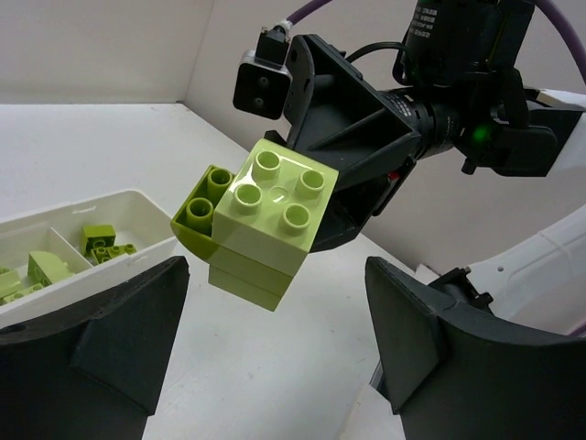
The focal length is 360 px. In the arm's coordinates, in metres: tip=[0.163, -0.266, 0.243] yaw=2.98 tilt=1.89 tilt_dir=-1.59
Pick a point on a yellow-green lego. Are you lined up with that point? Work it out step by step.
Yellow-green lego: at (269, 213)
Spot straight below the gripper: (280, 264)
Offset right in the image ≈ -0.015 m
Offset up in the image ≈ -0.018 m, ignoring height (the point only appears above the landing spot because of the viewpoint)
Image right, in the arm's axes = (cos(yaw), sin(yaw)) = (cos(2.98), sin(2.98)) = (-0.987, 0.161)
Image up, in the arm's axes = (-sin(yaw), cos(yaw)) = (-0.161, -0.987)
Move = offset right * image right + offset up * image up = -0.015 * (-0.987, 0.161) + (-0.018) * (-0.161, -0.987) = (0.018, 0.015) m
New position = tip + move = (0.163, -0.266) + (0.018, 0.015) = (0.181, -0.251) m
Distance to move = sqrt(0.018^2 + 0.015^2) = 0.023 m
Lined up (within 0.02 m)? 0.023 >= 0.02, so no
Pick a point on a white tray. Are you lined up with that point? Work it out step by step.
White tray: at (51, 229)
Spot straight below the gripper: (280, 264)
Offset right in the image ≈ -0.182 m
Offset up in the image ≈ 0.192 m
Image right, in the arm's axes = (cos(yaw), sin(yaw)) = (cos(2.98), sin(2.98)) = (-0.987, 0.161)
Image up, in the arm's axes = (-sin(yaw), cos(yaw)) = (-0.161, -0.987)
Move = offset right * image right + offset up * image up = -0.182 * (-0.987, 0.161) + 0.192 * (-0.161, -0.987) = (0.149, -0.219) m
New position = tip + move = (0.163, -0.266) + (0.149, -0.219) = (0.312, -0.485) m
Distance to move = sqrt(0.149^2 + (-0.219)^2) = 0.265 m
Lined up (within 0.02 m)? 0.265 >= 0.02, so no
